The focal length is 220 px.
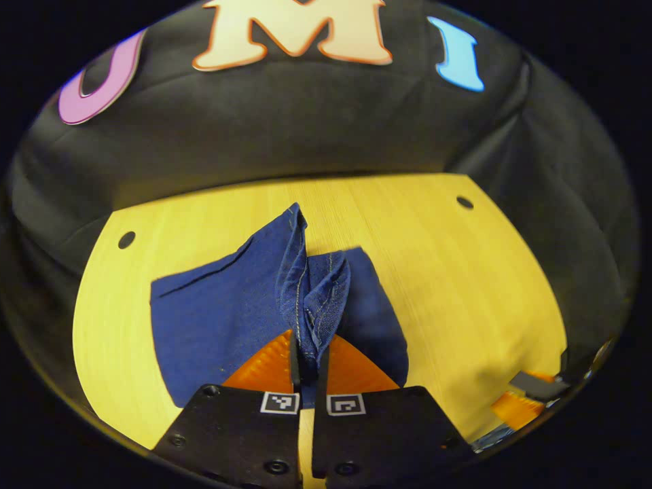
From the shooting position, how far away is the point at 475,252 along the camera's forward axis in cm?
34.7

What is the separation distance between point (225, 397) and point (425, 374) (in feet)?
0.846

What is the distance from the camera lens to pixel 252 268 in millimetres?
272

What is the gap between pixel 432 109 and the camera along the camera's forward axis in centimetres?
32.9

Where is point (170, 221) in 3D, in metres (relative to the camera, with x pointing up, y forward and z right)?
(0.058, 0.372, -0.326)

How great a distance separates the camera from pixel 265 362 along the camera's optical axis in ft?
0.315

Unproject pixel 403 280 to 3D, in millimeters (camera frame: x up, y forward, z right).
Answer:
(-60, 303, 114)

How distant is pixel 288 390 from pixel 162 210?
507 mm

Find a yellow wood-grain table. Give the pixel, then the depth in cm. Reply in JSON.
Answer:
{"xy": [458, 285], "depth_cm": 30.0}

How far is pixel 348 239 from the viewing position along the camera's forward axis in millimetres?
352

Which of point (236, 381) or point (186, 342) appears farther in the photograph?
point (186, 342)

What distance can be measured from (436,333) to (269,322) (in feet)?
0.726

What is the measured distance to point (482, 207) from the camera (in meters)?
0.445

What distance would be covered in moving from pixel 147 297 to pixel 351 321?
12.78 inches

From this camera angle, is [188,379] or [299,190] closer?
[188,379]

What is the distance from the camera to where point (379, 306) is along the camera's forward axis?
246 mm

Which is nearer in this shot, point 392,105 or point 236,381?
point 236,381

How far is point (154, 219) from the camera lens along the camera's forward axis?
37.4 centimetres
